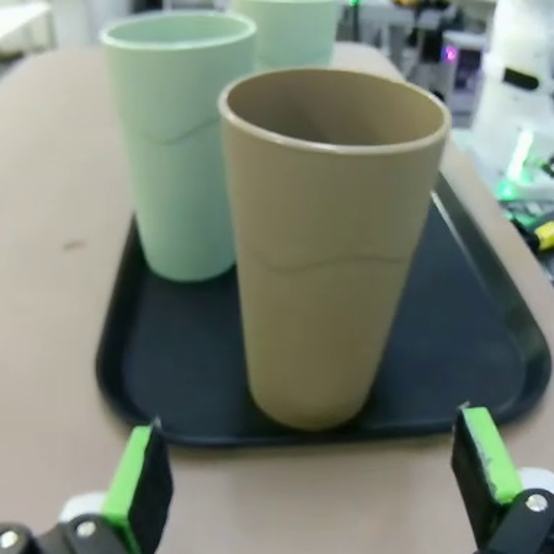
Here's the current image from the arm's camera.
Of the tan cup and the tray, the one sitting further away is the tray.
The real width of the tan cup is roughly 2.8 in.
Measured point to point, the tray @ (170, 351) and the tan cup @ (332, 151) are 7.2 in apart.
